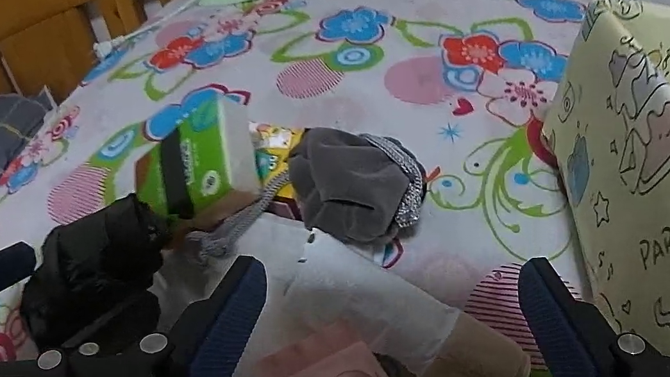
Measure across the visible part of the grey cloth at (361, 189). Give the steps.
Physical span ≈ 5.8 cm
Edge pixels: (289, 177), (421, 199)
Apparent span = √((421 − 289)² + (199 − 177)²) = 134 px
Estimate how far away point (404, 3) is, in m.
0.40
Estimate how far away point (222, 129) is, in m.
0.16
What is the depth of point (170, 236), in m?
0.16
